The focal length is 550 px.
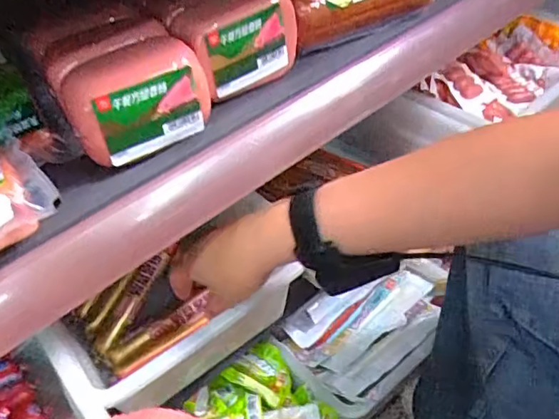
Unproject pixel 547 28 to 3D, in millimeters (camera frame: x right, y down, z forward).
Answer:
(372, -252, 761)

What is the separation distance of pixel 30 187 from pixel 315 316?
0.441 metres

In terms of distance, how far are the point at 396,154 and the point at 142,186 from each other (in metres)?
0.398

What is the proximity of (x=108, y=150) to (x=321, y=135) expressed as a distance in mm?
187

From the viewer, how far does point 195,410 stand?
25.66 inches

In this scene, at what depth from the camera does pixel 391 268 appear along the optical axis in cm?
44.1

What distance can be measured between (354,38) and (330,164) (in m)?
0.223

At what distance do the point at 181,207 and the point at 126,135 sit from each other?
66mm

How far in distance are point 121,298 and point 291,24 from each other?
321 mm

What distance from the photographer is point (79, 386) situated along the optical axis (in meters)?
0.432

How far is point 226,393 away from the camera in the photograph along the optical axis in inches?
26.12

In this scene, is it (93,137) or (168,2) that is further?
(168,2)

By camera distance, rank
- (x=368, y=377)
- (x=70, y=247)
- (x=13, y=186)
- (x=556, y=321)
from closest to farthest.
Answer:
(x=13, y=186) < (x=70, y=247) < (x=556, y=321) < (x=368, y=377)

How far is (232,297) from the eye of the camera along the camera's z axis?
1.495 feet

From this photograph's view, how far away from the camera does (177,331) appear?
546 millimetres

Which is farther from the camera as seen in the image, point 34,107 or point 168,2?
point 168,2

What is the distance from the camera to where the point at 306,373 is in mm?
661

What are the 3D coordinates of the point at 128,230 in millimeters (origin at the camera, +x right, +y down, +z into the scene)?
(-107, 15, 390)

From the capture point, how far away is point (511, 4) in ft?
2.144

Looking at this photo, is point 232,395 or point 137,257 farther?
point 232,395

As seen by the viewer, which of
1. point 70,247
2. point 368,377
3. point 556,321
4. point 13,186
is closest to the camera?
point 13,186

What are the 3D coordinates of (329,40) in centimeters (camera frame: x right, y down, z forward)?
(4.5, -15.4, 50.2)

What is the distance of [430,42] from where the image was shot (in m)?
0.559
